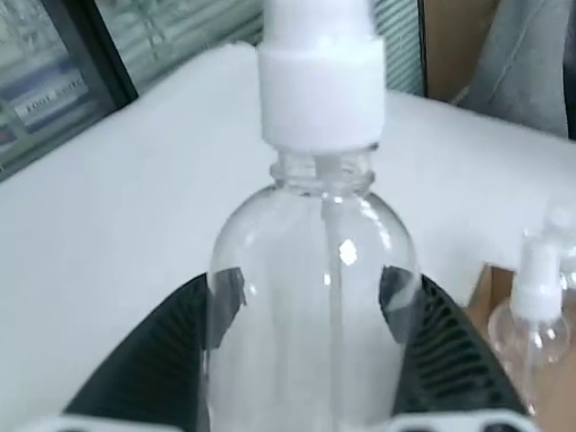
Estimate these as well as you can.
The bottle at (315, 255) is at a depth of 0.093 m.
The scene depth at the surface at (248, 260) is 0.099 m.
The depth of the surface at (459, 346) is 0.096 m.
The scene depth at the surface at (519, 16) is 0.432 m.
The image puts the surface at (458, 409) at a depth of 0.084 m.
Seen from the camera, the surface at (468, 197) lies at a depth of 0.436 m.
